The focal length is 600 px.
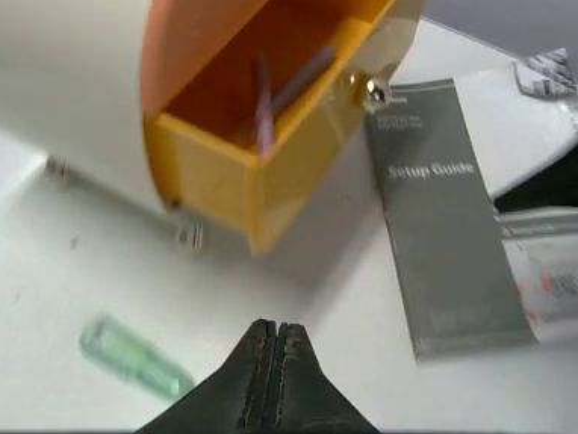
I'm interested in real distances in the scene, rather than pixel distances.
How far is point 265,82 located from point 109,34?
0.121 m

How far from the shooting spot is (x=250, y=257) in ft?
1.480

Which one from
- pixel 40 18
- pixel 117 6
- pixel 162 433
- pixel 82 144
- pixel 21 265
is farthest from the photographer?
pixel 21 265

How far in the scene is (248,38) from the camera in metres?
0.435

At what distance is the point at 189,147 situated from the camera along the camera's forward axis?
297 mm

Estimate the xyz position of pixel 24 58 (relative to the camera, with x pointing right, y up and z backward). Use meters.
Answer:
(-0.135, 0.081, -0.314)

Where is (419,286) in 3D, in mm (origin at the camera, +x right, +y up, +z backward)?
(97, -52, -433)

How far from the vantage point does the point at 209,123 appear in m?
0.384

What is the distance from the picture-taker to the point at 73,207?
471 millimetres

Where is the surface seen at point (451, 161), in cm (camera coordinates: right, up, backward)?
(13.6, 4.6, -49.9)

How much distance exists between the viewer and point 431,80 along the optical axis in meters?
0.559

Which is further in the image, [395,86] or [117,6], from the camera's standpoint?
[395,86]

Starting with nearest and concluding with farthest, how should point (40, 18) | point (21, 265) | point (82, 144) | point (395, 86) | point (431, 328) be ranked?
point (40, 18) → point (82, 144) → point (431, 328) → point (21, 265) → point (395, 86)

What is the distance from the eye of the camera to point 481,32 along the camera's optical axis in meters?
0.649

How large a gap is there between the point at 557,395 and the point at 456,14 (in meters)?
0.421

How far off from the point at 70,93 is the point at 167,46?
0.218 ft

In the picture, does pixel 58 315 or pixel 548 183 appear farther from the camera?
pixel 58 315

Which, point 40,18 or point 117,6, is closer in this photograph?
point 117,6

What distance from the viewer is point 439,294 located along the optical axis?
1.409ft

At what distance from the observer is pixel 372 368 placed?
0.405 metres

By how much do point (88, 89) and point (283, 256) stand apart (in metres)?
0.201

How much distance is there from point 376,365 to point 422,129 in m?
0.217

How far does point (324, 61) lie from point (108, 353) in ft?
0.813
